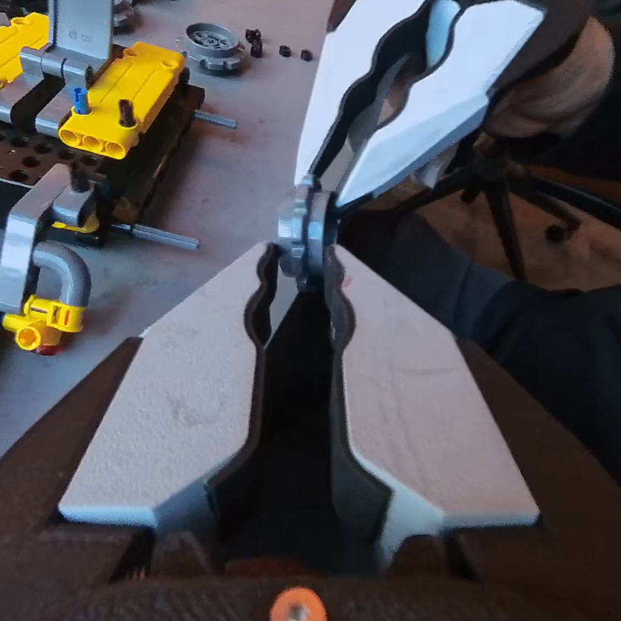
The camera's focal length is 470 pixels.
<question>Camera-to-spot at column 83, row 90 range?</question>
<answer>16.0 centimetres.</answer>
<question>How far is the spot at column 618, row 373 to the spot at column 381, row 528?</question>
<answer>16.3 centimetres.</answer>
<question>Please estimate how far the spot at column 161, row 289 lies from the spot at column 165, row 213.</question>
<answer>4.0 centimetres.</answer>
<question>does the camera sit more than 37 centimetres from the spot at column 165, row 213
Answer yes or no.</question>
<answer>No.</answer>
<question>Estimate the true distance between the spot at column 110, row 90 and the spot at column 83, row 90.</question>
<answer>1.8 centimetres.</answer>
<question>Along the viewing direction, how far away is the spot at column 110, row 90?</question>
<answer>17.6 centimetres.</answer>
